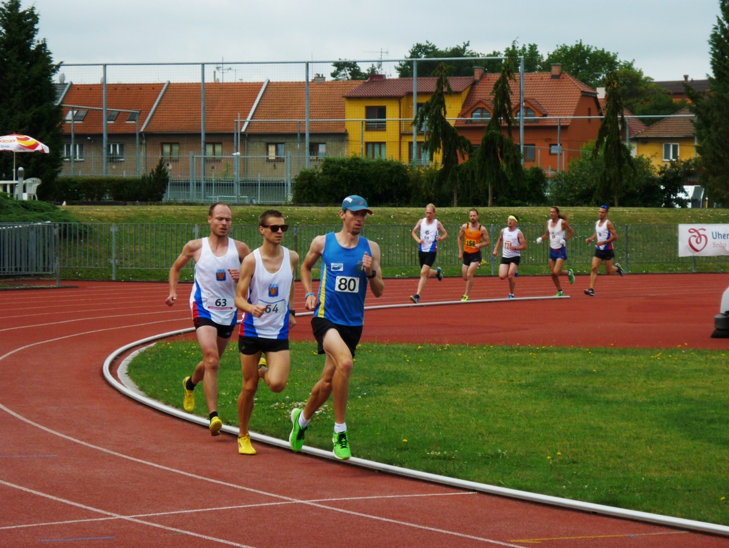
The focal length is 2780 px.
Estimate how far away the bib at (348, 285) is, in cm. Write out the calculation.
Edge pixels: (335, 283), (359, 285)
True span ≈ 15.8 cm
Span in the image = √((359 - 335)² + (285 - 283)²) = 24 px
Depth = focal length · true span / span in the image = 2780 · 15.8 / 24 = 1830.2 cm
